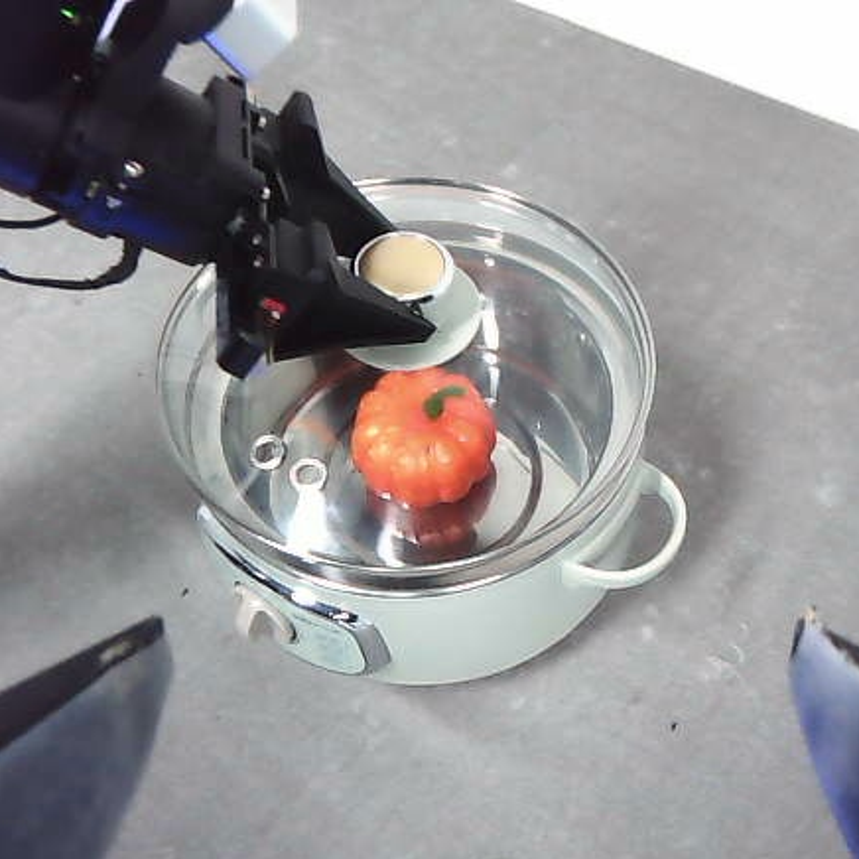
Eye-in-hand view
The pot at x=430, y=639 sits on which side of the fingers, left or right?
Left, I think.
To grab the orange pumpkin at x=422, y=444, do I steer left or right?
I'm going with left.
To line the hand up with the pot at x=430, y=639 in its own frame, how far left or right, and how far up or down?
In the end effector's frame, pointing the fingers straight at the pot at x=430, y=639 calls for a shift of 0.025 m to the left and 0.159 m down.
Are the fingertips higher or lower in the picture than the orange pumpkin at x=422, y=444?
In the picture, the fingertips appear lower than the orange pumpkin at x=422, y=444.
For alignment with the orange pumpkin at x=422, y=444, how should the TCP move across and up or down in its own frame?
Shift 0.032 m to the left and 0.085 m down.
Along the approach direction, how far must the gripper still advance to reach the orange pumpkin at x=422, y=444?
Approx. 0.329 m.
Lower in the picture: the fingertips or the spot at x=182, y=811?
In the picture, the spot at x=182, y=811 appears lower than the fingertips.
